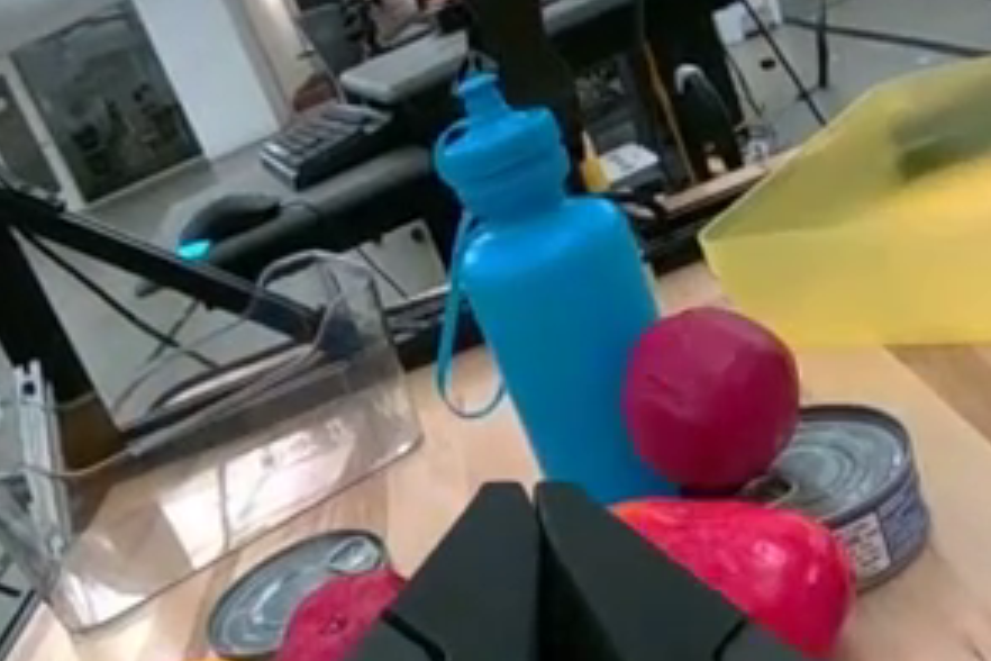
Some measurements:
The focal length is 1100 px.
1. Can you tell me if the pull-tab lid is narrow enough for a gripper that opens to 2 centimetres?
no
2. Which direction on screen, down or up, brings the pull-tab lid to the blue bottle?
down
